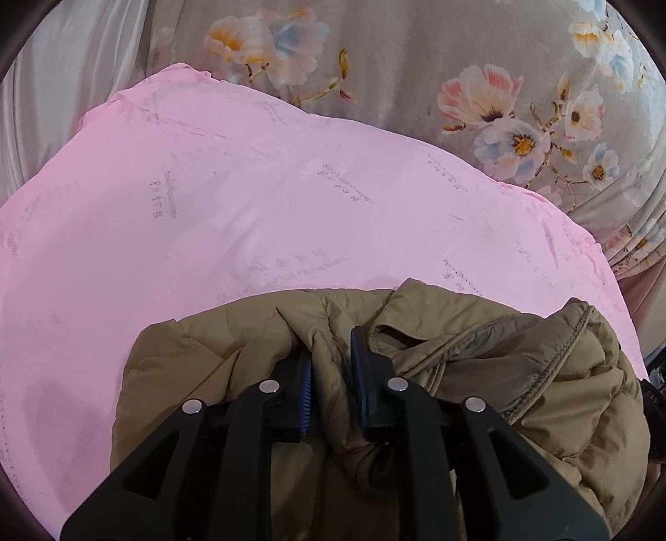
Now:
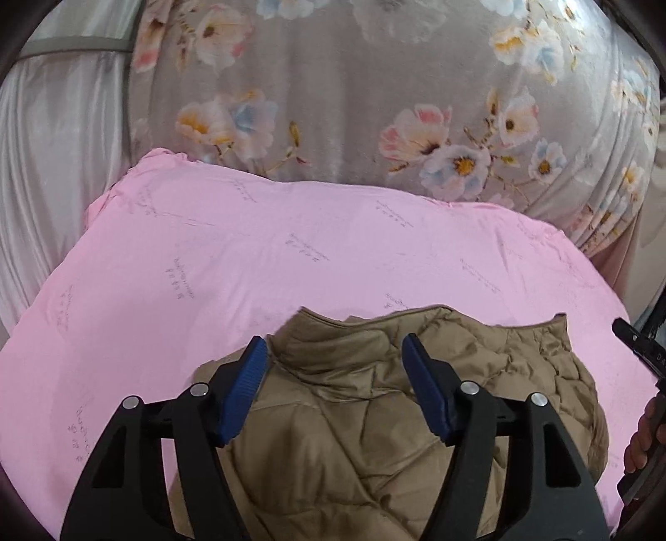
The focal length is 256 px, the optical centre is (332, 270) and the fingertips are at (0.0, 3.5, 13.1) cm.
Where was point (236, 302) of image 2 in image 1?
[237, 232]
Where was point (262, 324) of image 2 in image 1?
[271, 269]
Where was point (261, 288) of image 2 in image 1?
[278, 220]
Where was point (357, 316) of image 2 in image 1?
[417, 280]
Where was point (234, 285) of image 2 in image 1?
[239, 210]
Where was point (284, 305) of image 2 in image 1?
[309, 246]
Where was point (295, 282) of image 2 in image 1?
[326, 220]
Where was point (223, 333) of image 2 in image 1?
[210, 270]
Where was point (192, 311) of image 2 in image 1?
[170, 236]
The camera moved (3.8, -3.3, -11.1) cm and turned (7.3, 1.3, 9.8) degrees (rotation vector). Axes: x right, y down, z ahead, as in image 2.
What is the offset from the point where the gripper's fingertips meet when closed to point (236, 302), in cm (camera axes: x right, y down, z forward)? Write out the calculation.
In image 1: (237, 232)
Lens distortion: too large to triangulate
Depth: about 32.2 cm
Right of the camera: about -12.9 cm
Down from the camera: about 4.3 cm
From the fingertips = (right, down, depth) - fingertips = (-12.9, 4.3, 32.2) - (0.0, 3.5, 13.1) = (-12.9, 0.8, 19.1) cm
Between the fingers? no
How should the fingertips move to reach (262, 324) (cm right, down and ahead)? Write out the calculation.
In image 1: (271, 269)
Lens distortion: too large to triangulate
Depth: about 30.1 cm
Right of the camera: about -8.7 cm
Down from the camera: about 6.7 cm
From the fingertips = (right, down, depth) - fingertips = (-8.7, 6.7, 30.1) - (0.0, 3.5, 13.1) = (-8.7, 3.2, 17.0) cm
Between the fingers? no
